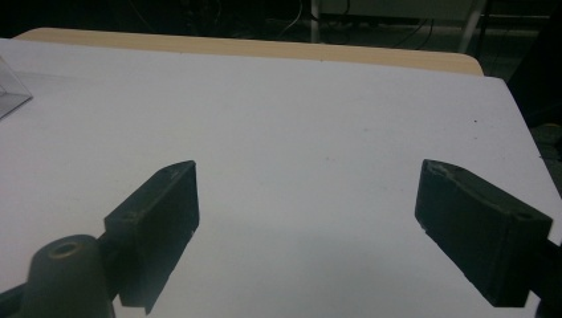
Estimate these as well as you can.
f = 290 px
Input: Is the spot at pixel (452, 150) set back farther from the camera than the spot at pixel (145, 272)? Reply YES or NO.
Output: YES
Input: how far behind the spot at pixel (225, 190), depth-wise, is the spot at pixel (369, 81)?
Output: ~0.09 m
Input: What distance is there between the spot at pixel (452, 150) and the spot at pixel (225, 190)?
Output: ~0.19 m
